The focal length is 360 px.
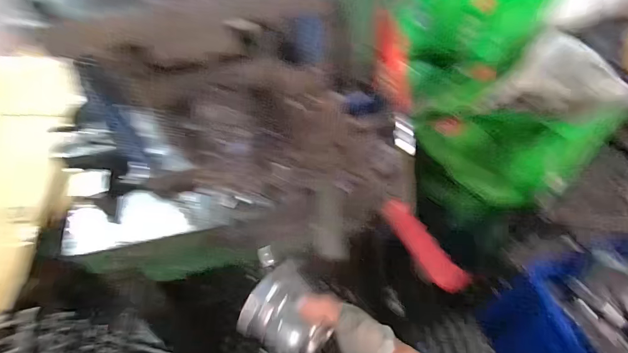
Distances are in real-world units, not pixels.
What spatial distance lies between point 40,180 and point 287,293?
108.5 cm

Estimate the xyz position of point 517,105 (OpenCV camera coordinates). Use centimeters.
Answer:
(52.1, -18.3, 91.2)

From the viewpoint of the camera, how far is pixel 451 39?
3.377ft

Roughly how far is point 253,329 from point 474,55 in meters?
0.96

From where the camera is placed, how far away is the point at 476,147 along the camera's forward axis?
2.583 feet

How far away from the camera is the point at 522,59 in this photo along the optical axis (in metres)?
0.89

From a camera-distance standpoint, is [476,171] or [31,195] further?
[31,195]

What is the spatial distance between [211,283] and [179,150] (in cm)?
61.7

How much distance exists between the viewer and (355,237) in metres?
0.52

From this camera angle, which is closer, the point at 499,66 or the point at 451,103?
the point at 451,103

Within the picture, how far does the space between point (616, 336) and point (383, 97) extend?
0.48 m

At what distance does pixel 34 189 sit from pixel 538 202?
1517mm

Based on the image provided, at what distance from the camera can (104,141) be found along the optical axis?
523mm

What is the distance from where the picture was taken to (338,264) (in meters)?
0.52

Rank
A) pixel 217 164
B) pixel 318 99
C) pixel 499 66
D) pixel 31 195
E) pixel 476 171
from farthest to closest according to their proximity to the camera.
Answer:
pixel 31 195 → pixel 499 66 → pixel 476 171 → pixel 217 164 → pixel 318 99

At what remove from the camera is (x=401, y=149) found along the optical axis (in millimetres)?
520

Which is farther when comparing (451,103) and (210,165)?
(451,103)

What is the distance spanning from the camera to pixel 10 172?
105.9cm

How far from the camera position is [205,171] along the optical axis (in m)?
0.53

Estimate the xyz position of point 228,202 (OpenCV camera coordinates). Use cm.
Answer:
(-12.3, 3.8, 51.5)

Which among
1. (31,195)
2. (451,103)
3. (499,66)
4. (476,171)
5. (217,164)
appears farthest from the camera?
(31,195)

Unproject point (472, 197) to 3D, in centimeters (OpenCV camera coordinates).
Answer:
(37.1, 5.0, 83.0)

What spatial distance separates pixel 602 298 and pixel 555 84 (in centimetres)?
52.4
